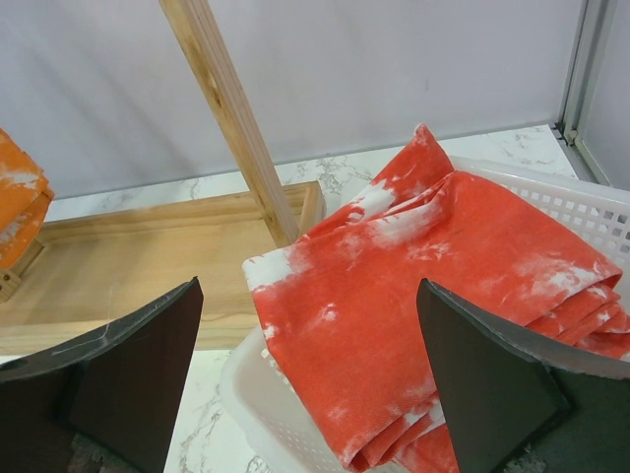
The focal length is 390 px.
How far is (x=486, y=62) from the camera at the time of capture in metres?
0.577

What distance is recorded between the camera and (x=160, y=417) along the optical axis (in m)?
0.109

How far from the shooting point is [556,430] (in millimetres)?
65

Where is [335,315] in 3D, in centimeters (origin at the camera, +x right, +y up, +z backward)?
(1.8, -6.3, -31.0)

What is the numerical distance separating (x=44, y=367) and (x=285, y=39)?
0.616 metres

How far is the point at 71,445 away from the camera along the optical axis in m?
0.070

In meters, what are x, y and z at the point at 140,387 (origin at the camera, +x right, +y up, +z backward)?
(-0.044, -0.038, -0.097)

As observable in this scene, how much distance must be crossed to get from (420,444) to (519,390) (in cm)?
21.4

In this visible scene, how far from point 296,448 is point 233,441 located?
0.135 metres

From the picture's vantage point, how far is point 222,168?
0.783 metres

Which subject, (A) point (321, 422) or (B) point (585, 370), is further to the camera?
(A) point (321, 422)

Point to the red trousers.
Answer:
(412, 285)

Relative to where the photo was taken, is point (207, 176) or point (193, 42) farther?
point (207, 176)

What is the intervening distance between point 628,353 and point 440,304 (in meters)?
0.266

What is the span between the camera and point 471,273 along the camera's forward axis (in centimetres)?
30.4

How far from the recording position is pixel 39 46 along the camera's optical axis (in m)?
0.646

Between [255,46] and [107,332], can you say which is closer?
[107,332]

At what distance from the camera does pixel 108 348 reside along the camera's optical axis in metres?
0.084
